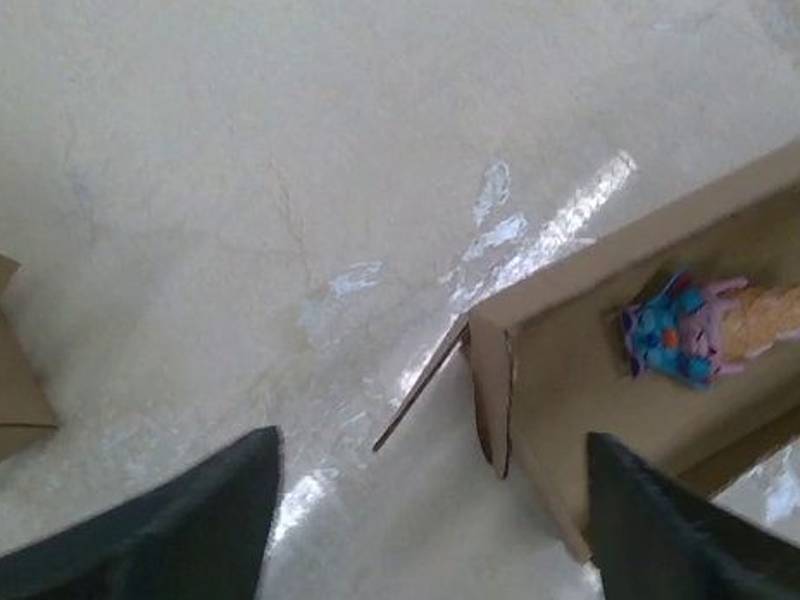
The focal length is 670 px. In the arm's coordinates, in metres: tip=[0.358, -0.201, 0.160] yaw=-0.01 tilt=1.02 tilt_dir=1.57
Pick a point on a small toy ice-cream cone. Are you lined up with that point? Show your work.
Small toy ice-cream cone: pixel (764, 318)
Spot straight below the gripper: (448, 449)
Gap right in the image ≈ 0.126 m
Gap up in the image ≈ 0.050 m
Image right, in the arm's axes = (cos(yaw), sin(yaw)) = (cos(-0.01), sin(-0.01)) = (1.000, -0.010)
Image up, in the arm's axes = (-sin(yaw), cos(yaw)) = (0.010, 1.000)
Move = gap right * image right + gap up * image up = 0.126 * (1.000, -0.010) + 0.050 * (0.010, 1.000) = (0.127, 0.049) m
Goal = tip + move = (0.358, -0.201) + (0.127, 0.049) = (0.485, -0.152) m
Length of the move = sqrt(0.127^2 + 0.049^2) = 0.136 m
Lined up (within 0.02 m)? 0.136 >= 0.02, so no
